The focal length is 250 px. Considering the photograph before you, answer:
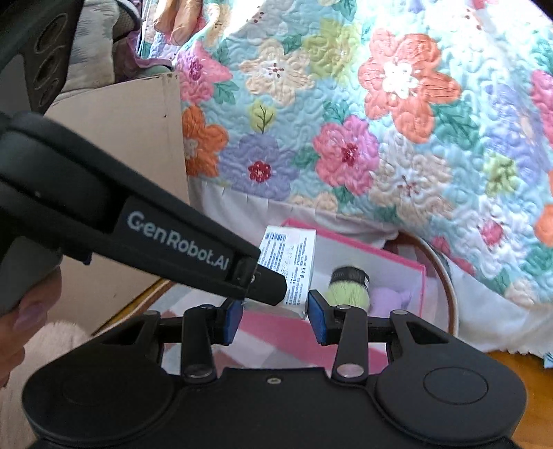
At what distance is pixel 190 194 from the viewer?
0.566 m

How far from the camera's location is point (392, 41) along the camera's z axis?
27.0 centimetres

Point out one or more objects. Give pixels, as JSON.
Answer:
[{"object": "small white carton", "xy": [294, 263]}]

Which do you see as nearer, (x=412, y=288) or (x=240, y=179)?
(x=412, y=288)

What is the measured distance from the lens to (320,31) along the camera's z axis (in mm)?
369

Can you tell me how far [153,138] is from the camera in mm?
366

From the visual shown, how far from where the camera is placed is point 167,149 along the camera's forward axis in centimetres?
40.2

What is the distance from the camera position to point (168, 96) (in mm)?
353

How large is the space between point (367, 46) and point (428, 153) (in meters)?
0.206

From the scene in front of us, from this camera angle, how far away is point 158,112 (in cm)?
35.2

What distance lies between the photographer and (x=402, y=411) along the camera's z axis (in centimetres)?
4.0

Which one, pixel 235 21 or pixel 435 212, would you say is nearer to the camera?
pixel 435 212

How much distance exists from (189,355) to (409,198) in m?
0.411

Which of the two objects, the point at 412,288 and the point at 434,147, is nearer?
the point at 434,147

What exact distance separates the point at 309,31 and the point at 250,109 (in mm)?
203

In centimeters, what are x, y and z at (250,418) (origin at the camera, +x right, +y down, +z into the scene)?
(-0.5, 3.6, 4.3)

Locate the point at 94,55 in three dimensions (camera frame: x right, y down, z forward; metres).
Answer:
(-0.259, -0.267, 0.230)

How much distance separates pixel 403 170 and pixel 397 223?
121mm
